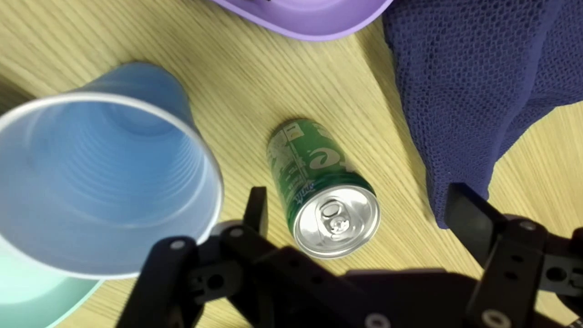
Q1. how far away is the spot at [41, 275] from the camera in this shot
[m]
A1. 0.286 metres.

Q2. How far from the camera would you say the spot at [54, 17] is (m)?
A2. 0.203 metres.

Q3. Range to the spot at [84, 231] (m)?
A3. 0.157 metres.

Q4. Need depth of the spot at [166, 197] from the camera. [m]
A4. 0.180 metres.

